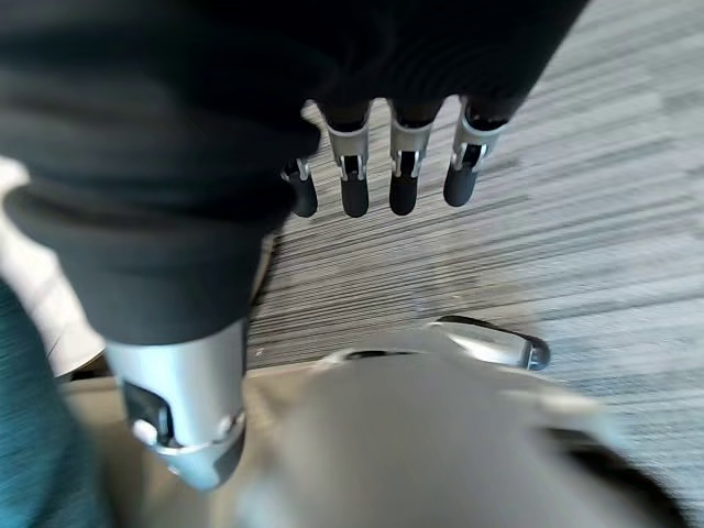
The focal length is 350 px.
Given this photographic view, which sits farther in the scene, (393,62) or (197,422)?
(197,422)

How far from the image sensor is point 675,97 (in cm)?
48.2

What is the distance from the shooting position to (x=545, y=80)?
549mm

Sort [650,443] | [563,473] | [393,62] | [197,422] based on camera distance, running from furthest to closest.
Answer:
[650,443] > [563,473] > [197,422] > [393,62]

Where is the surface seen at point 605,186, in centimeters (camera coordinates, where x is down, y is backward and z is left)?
(-13.8, -50.9, -39.5)

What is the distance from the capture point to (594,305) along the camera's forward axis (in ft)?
1.657

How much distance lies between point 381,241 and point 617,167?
361 millimetres

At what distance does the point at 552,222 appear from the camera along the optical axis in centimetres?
52.9

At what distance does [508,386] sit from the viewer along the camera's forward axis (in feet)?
0.624

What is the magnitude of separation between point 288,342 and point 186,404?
24.07 inches

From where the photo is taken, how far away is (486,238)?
55.9cm

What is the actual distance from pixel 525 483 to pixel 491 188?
1.687 ft

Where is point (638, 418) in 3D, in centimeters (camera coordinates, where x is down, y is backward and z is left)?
(19.1, -48.0, -42.0)

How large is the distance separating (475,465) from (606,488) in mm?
46

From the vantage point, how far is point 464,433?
16.1cm

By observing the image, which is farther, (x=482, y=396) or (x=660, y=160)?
(x=660, y=160)

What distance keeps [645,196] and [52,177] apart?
66.0cm

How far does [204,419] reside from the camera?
9.0cm

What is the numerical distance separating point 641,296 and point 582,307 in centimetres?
7.4

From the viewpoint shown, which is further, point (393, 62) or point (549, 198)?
point (549, 198)

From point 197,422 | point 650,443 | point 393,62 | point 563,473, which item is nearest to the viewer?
point 393,62

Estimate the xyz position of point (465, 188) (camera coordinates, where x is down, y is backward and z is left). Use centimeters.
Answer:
(-4.4, -16.7, -6.3)

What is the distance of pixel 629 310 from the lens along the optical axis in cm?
49.0
